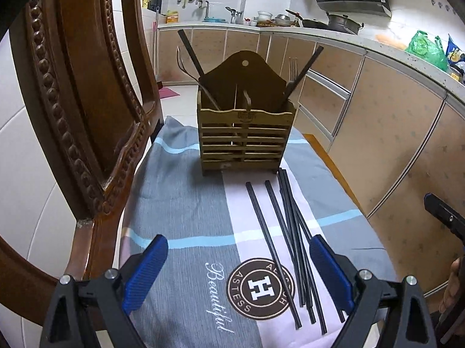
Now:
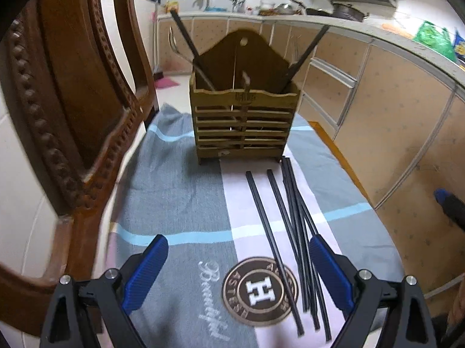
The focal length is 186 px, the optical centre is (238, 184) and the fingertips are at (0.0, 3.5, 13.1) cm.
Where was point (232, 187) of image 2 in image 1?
[234, 196]
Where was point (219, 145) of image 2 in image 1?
[221, 158]
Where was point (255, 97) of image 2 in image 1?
[255, 116]
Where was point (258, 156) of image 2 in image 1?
[257, 168]
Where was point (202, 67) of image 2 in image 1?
[208, 87]
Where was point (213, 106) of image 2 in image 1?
[217, 123]
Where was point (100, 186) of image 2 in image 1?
[116, 194]
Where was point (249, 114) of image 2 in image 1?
[249, 130]
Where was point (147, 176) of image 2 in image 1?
[154, 186]
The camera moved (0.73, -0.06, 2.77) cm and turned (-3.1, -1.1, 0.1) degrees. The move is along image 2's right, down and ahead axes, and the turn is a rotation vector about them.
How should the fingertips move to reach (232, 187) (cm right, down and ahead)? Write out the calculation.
Match in image 1: (234, 196)
Lens distortion: small
With the camera's turn undone = (234, 196) rotated by (3.1, 1.1, -0.1) degrees = (238, 186)
Disparity in x = 238 - 232 = 6 px, too small to triangulate
Depth by eye ≈ 26.6 cm
Right of the camera = (x - centre x) * depth / focal length = (232 - 238) * 26.6 / 186 = -0.9 cm
Down from the camera = (y - centre y) * depth / focal length = (187 - 184) * 26.6 / 186 = 0.4 cm
Offset = (right, down, depth) - fingertips = (-0.9, 0.4, 26.6) - (0.0, 3.5, 13.1) = (-0.9, -3.1, 13.5) cm
Would closing now pinch that exact spot? no
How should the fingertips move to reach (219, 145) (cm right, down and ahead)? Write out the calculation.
Match in image 1: (221, 158)
Lens distortion: small
With the camera's turn undone = (221, 158) rotated by (3.1, 1.1, -0.1) degrees = (224, 148)
Disparity in x = 224 - 219 = 5 px, too small to triangulate
Depth by eye ≈ 26.9 cm
Right of the camera ≈ -2.8 cm
Down from the camera ≈ -5.8 cm
Offset = (right, down, depth) - fingertips = (-2.8, -5.8, 26.9) - (0.0, 3.5, 13.1) = (-2.8, -9.3, 13.8) cm
Would closing now pinch that exact spot? no
